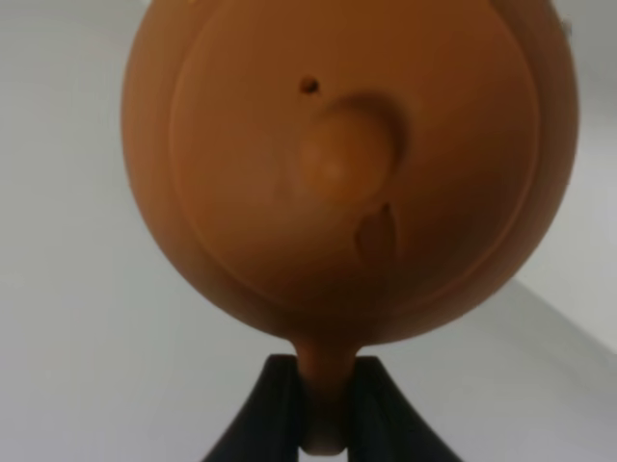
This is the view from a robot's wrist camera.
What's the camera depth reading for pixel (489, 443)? 41.6 centimetres
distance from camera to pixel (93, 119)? 47.7 centimetres
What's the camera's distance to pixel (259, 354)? 41.8 centimetres
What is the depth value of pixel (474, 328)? 43.7 centimetres
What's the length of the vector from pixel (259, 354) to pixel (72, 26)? 31.2 centimetres
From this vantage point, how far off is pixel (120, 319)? 42.7 centimetres
